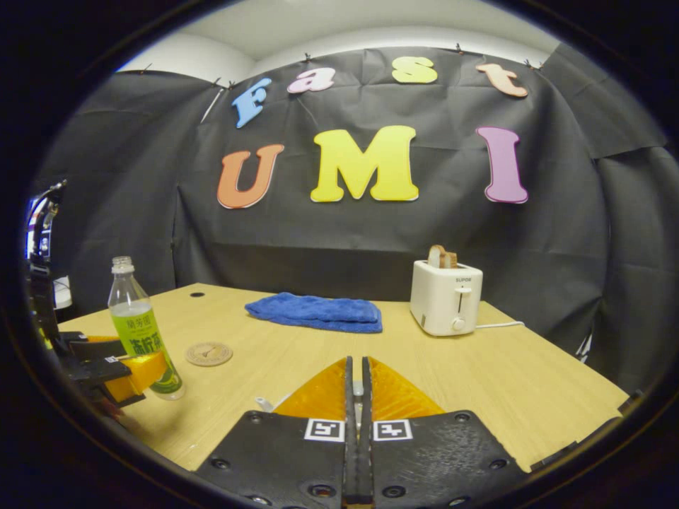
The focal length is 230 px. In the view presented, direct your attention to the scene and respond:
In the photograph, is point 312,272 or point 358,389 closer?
point 358,389

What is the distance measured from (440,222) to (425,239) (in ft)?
0.25

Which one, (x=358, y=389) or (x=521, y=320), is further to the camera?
(x=521, y=320)

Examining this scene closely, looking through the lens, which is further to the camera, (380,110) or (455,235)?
(380,110)

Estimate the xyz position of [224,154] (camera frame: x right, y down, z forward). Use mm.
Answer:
(-552, -532, 863)

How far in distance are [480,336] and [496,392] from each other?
22.1 cm

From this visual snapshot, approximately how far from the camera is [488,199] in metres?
0.56

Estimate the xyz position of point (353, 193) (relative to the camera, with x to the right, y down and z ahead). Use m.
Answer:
(0.045, -0.227, 0.711)

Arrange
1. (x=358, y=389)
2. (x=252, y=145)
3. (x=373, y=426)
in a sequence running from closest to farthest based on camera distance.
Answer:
(x=373, y=426) < (x=358, y=389) < (x=252, y=145)

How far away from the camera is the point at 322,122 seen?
2.419ft

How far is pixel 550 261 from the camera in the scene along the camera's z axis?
19.66 inches

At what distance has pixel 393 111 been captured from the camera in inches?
25.82

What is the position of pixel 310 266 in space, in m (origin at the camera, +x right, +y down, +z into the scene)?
(-0.099, 0.046, 0.747)

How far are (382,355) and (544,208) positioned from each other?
0.71 metres

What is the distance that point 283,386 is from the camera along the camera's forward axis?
0.877 feet

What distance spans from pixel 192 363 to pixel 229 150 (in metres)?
0.98

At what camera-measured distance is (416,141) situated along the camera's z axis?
0.63 metres

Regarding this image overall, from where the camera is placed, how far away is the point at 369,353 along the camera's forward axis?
38.0cm

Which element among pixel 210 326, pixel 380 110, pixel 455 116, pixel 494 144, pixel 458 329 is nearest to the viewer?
pixel 458 329

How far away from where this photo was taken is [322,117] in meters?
0.74

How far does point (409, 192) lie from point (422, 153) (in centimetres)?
16.6

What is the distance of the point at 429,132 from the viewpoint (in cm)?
61.7

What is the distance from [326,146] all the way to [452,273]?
0.65 m
